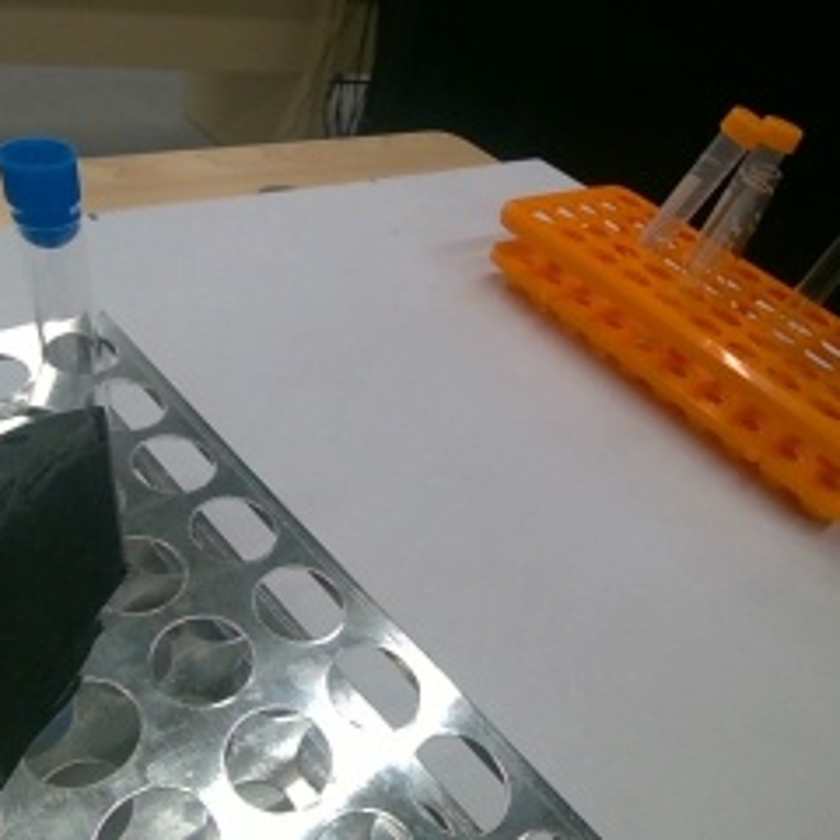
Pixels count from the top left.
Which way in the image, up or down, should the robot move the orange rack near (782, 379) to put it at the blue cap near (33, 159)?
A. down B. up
B.
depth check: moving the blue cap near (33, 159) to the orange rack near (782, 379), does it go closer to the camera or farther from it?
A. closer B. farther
B.
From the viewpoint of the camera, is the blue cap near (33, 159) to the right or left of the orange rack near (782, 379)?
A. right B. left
B.
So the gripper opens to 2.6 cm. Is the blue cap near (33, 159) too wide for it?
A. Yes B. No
B.
